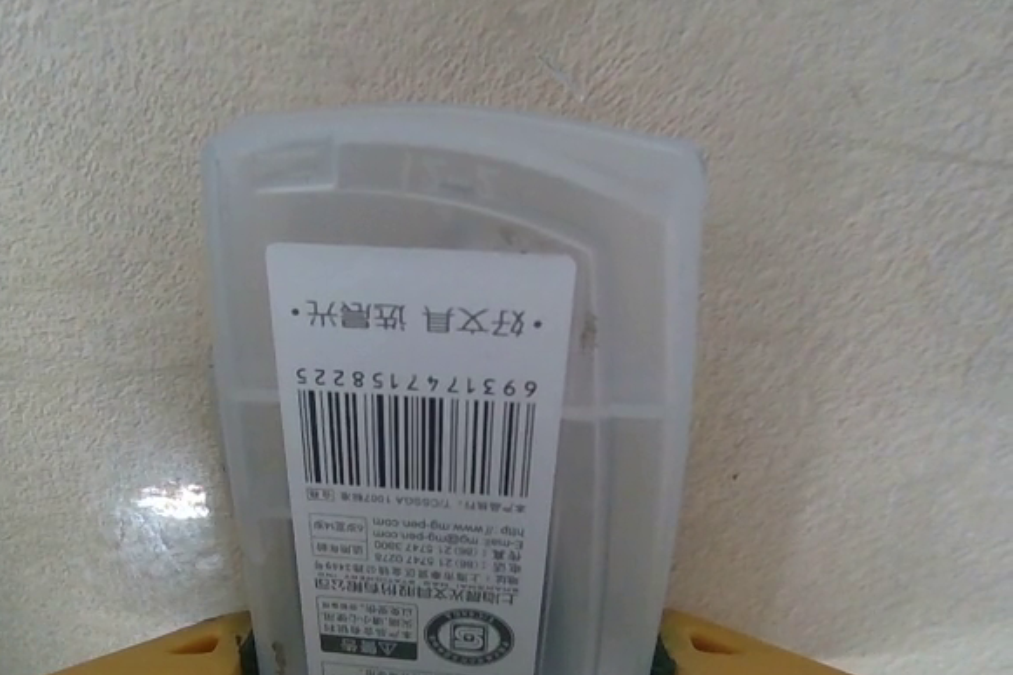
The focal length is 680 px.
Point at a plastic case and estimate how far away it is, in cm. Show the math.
Location: (455, 419)
Edge pixels: (227, 463), (682, 463)
Span in the image = 682 - 227 = 455 px
True span ≈ 4.6 cm
Distance = focal length · true span / span in the image = 680 · 4.6 / 455 = 6.9 cm
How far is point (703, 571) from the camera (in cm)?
8.1
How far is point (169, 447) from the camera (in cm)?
7.7
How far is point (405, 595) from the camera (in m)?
0.07
